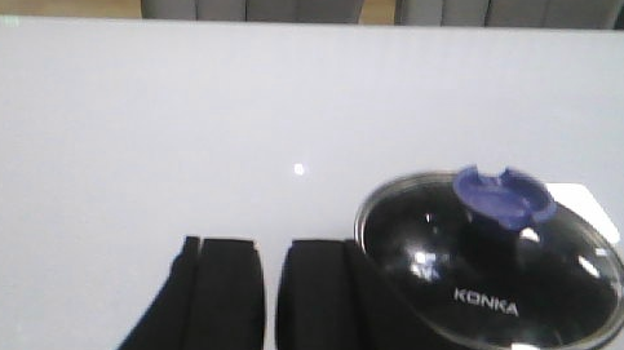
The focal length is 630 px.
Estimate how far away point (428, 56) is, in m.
0.87
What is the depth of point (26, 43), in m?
0.82
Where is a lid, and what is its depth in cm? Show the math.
Position in the image: (505, 271)
Endpoints: (398, 180), (595, 348)
Span in the image = √((595 − 398)² + (348 − 180)²) = 259 px
Real span ≈ 16.8 cm
Depth = focal length × real span ÷ span in the image = 630 × 16.8 ÷ 259 = 40.9 cm
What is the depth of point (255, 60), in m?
0.83
